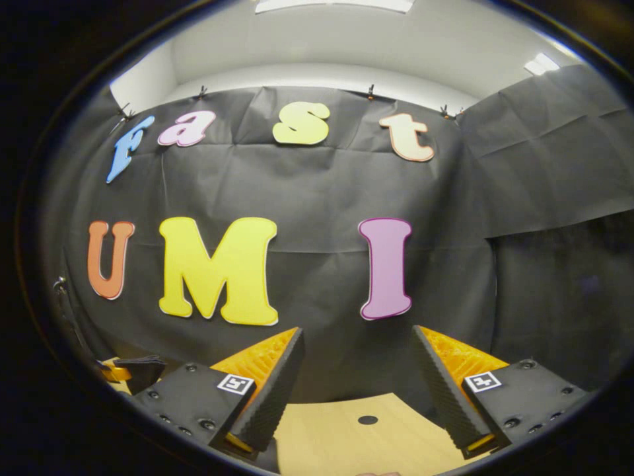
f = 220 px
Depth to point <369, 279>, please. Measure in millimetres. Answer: Looks like 510 millimetres.
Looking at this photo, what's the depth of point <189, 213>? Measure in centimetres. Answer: Somewhere near 50.4 centimetres.
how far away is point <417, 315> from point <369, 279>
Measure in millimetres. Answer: Somewhere around 205 millimetres.
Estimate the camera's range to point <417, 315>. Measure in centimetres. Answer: I'd say 52.4 centimetres.
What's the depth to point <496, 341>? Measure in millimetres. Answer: Its depth is about 477 millimetres.
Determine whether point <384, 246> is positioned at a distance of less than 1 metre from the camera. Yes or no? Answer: Yes
